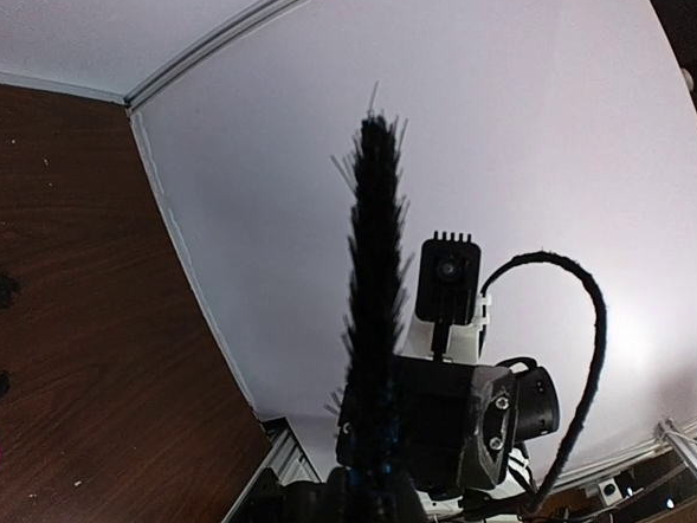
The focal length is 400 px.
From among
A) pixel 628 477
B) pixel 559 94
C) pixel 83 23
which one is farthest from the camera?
pixel 628 477

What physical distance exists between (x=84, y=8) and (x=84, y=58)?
114 mm

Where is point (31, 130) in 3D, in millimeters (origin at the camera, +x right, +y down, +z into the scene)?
(-446, -188, 420)

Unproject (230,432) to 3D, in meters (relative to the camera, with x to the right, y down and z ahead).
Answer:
(-0.197, 0.279, 0.597)

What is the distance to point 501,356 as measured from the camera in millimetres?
630

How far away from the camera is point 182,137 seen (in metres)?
0.684

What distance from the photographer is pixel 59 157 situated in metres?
0.463

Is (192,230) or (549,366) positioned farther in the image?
(192,230)

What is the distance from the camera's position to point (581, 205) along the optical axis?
56.1cm

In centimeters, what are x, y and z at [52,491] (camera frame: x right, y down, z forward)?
(-31.2, 23.3, 28.8)

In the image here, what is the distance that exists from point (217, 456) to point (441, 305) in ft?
1.610

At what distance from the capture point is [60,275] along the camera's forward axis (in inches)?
16.36

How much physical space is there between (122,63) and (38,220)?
1.079 feet

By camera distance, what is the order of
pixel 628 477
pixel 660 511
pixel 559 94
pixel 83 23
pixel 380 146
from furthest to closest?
pixel 660 511 > pixel 628 477 > pixel 559 94 > pixel 83 23 > pixel 380 146

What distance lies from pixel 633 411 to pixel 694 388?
0.146 m

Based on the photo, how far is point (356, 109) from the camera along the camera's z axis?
0.612 m

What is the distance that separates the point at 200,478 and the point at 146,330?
0.752 ft

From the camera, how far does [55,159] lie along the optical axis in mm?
455

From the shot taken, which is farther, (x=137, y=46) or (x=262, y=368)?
(x=262, y=368)

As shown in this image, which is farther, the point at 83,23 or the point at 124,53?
the point at 124,53

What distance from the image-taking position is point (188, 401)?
54.4cm

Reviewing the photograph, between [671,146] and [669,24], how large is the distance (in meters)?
0.316

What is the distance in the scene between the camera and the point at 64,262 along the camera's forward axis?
1.402 feet
